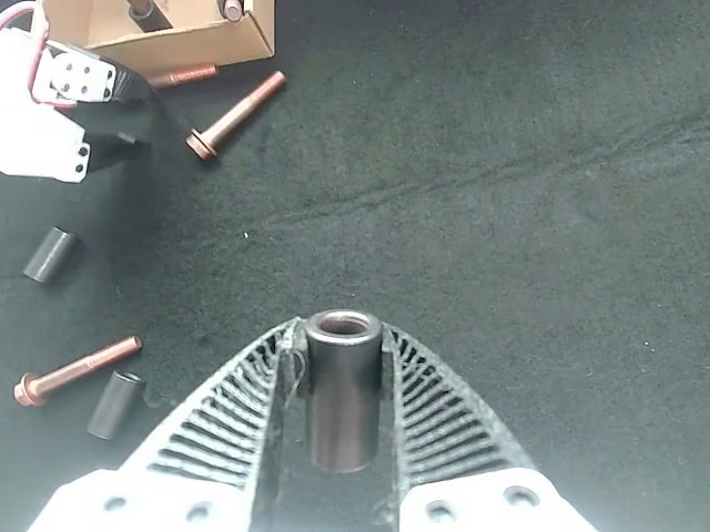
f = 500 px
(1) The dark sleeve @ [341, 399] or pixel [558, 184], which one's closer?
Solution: The dark sleeve @ [341, 399]
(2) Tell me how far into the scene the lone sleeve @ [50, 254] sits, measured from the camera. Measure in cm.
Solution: 31.0 centimetres
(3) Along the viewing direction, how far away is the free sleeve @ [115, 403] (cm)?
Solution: 27.0 centimetres
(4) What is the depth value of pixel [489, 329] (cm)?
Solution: 25.8 centimetres
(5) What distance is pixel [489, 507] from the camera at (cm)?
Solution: 7.6 centimetres
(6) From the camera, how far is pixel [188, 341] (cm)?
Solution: 28.8 centimetres
